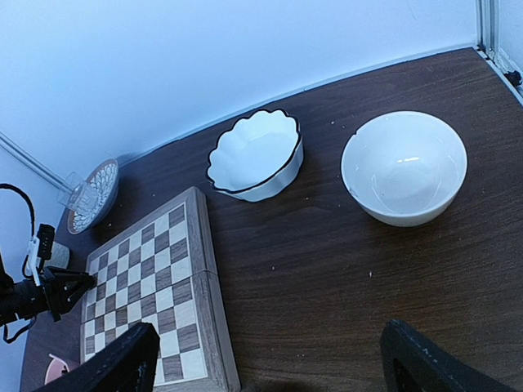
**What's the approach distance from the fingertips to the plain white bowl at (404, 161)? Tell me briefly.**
7.5 inches along the approach axis.

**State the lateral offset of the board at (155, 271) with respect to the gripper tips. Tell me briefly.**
About 5.9 inches to the left, I think.

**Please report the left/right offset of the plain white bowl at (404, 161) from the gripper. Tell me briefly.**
5.5 inches to the right or so.

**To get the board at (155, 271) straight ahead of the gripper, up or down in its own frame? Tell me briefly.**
Go down.

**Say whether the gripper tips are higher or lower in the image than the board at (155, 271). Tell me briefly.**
The gripper tips are lower in the image.

